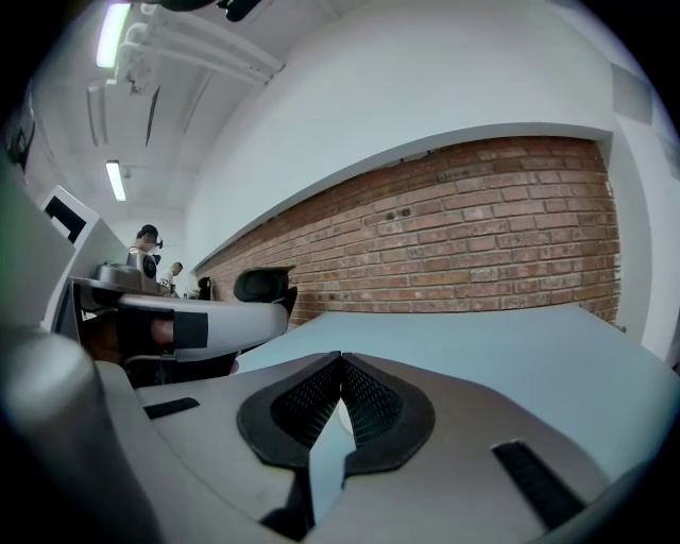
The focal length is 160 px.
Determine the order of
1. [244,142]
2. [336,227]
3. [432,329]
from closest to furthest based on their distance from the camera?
[432,329] < [336,227] < [244,142]

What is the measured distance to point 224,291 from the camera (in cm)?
184.7

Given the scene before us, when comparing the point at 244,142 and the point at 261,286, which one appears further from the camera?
the point at 244,142

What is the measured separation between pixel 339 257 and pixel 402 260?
0.320m

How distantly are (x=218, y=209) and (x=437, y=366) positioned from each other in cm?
210.0

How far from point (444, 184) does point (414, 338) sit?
1.929 ft

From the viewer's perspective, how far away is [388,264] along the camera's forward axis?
69.4 cm

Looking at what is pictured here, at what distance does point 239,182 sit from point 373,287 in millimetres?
1344

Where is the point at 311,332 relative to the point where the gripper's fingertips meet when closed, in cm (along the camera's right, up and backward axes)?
(-12.0, -20.1, -54.3)

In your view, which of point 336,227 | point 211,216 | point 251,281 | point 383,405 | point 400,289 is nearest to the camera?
point 383,405

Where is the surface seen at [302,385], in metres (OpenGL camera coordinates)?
(-0.020, -0.056, -0.069)

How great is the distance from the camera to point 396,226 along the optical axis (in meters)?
0.654

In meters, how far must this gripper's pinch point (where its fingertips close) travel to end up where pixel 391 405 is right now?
0.056

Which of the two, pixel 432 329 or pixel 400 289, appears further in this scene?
pixel 400 289

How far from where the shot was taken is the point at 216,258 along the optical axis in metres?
1.931

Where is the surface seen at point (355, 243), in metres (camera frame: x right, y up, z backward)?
(0.066, 0.139, -0.769)

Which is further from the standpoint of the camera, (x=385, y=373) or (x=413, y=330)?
(x=413, y=330)

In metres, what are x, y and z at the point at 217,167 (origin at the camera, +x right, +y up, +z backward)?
(-1.487, 1.255, -1.418)

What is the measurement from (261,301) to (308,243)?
16.96 inches

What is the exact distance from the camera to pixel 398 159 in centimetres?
59.2

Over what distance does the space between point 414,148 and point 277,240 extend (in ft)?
3.221

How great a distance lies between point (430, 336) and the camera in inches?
17.67

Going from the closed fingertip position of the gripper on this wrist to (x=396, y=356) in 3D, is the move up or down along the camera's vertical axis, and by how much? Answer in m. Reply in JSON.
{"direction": "down", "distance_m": 0.175}

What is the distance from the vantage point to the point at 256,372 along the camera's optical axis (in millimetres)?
74

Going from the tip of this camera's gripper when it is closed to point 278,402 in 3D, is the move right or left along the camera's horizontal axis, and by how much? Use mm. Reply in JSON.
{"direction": "left", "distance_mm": 20}

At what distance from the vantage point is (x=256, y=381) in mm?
65

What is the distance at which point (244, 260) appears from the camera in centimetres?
141.3
